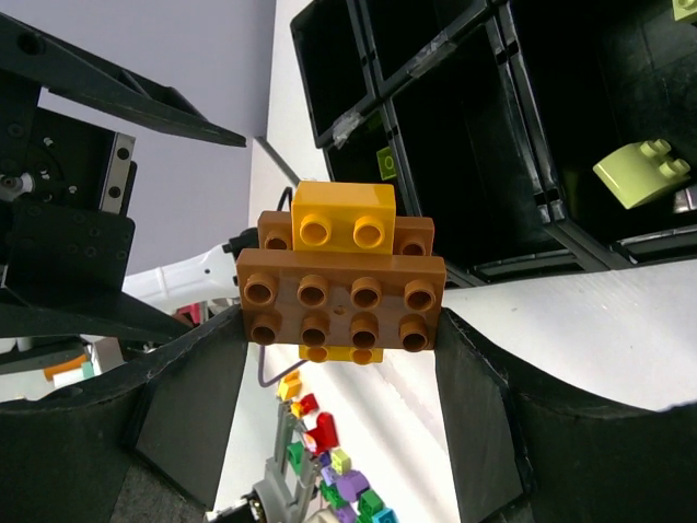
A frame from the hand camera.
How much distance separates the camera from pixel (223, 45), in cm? It's roughly 67.6 centimeters from the lens.
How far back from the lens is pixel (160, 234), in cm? Close to 84.6 centimeters.
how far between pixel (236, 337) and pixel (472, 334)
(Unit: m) 0.069 meters or so.
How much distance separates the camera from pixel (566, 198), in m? 0.243 meters or so.
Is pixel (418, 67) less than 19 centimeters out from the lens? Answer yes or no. no
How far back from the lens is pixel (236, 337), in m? 0.131 meters.
